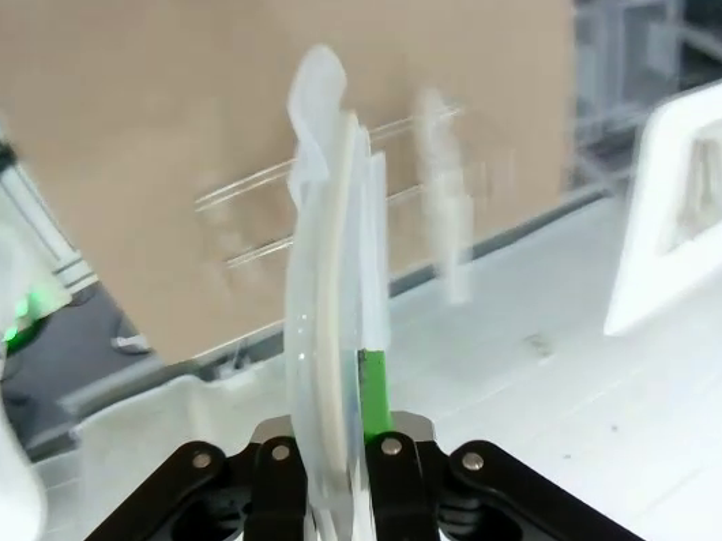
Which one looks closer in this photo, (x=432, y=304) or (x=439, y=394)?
(x=439, y=394)

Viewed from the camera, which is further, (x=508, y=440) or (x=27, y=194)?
(x=508, y=440)

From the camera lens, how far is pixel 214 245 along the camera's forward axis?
51.8 cm

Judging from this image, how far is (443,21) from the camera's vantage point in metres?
0.437

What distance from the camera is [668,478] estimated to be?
1210mm

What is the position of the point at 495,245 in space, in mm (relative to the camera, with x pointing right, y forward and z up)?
(550, 1981, 102)

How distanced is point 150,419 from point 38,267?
4.647 feet

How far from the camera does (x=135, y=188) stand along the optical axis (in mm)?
446

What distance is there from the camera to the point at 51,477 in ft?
5.908

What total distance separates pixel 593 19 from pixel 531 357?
1148 millimetres

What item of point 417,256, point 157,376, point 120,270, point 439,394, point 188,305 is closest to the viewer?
point 120,270

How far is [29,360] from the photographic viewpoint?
1.610m

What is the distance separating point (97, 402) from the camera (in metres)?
1.855

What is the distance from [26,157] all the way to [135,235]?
0.142m

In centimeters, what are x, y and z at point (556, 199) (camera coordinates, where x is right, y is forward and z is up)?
(26.8, 64.1, 9.8)

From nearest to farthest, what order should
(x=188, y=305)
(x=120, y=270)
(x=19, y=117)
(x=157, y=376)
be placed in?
(x=19, y=117)
(x=120, y=270)
(x=188, y=305)
(x=157, y=376)

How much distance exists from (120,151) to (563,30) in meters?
0.479

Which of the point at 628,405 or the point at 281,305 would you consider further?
the point at 628,405

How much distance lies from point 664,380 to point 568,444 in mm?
415

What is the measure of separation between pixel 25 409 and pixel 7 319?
1642 mm

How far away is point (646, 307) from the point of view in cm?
101.2

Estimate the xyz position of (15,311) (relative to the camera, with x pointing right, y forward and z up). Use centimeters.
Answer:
(-48.6, 57.8, -5.5)

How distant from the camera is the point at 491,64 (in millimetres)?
482
